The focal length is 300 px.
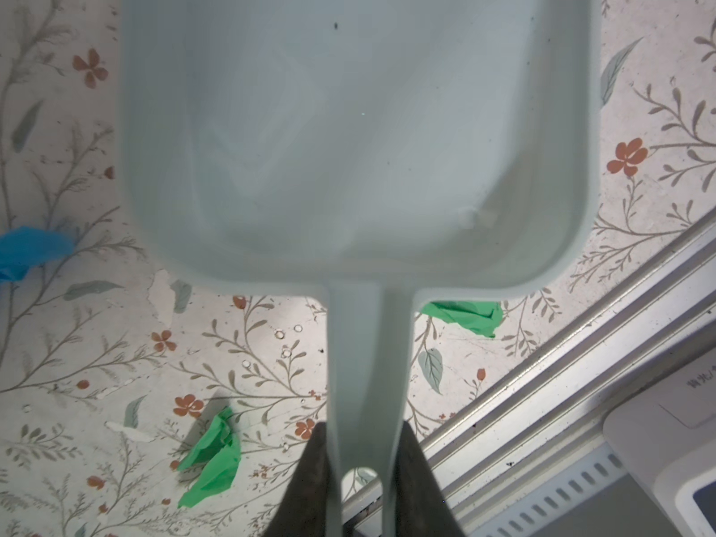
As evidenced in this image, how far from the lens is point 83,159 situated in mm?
149

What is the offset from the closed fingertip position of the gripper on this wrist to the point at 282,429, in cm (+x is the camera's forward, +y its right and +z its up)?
(11.1, -5.1, -5.2)

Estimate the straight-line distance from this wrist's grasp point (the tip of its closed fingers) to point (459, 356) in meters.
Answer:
0.115

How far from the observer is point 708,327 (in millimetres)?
186

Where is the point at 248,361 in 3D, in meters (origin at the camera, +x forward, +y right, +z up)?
(0.188, -0.068, -0.054)

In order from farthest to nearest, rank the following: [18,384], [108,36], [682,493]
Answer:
1. [18,384]
2. [682,493]
3. [108,36]

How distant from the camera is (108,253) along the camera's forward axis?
6.48 inches

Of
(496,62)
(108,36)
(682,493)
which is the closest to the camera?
(496,62)

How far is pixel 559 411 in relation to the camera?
8.23 inches

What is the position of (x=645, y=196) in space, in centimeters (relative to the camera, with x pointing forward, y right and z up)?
(16.0, 15.5, 3.6)

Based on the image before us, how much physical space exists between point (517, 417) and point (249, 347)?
0.185 metres

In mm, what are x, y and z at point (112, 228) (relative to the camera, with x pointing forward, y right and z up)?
(160, -129, 20)

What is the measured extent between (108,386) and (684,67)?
1.163 feet

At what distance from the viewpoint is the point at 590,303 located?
18.0 cm

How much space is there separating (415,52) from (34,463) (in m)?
0.332

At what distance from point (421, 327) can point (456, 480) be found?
128mm

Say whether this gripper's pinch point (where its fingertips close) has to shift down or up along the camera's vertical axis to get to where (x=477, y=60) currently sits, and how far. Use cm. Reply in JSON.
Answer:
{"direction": "up", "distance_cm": 11.6}

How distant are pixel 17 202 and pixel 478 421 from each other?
293mm

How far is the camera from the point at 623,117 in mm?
147

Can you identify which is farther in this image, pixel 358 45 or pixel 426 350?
pixel 426 350

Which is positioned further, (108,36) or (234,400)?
(234,400)

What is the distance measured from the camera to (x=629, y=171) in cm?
15.6

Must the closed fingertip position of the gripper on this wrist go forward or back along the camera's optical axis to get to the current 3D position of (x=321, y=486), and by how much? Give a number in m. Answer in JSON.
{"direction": "back", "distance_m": 0.024}

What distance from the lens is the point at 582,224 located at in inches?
3.00

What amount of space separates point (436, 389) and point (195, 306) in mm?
156

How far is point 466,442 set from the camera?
21.4cm

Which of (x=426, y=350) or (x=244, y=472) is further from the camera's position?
(x=244, y=472)
